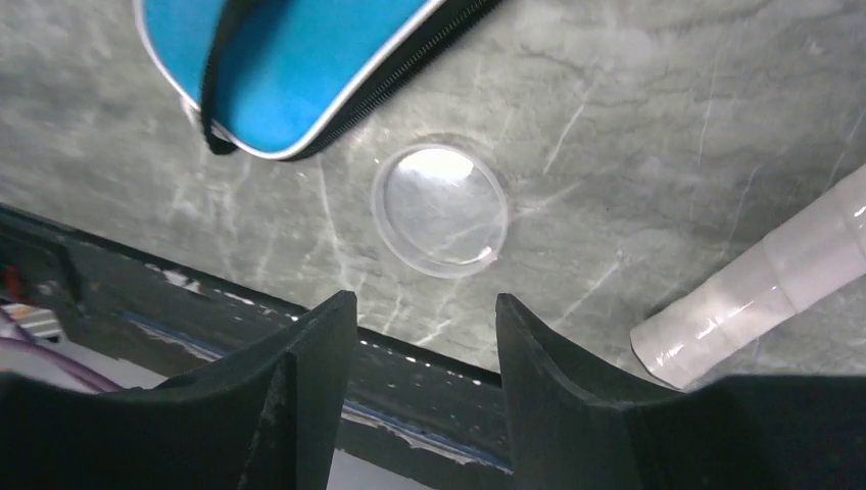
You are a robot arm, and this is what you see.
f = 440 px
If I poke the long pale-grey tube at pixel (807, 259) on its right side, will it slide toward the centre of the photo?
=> yes
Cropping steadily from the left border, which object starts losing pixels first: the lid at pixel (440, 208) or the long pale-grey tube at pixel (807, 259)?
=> the lid
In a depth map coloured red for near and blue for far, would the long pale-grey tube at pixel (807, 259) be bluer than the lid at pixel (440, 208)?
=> no
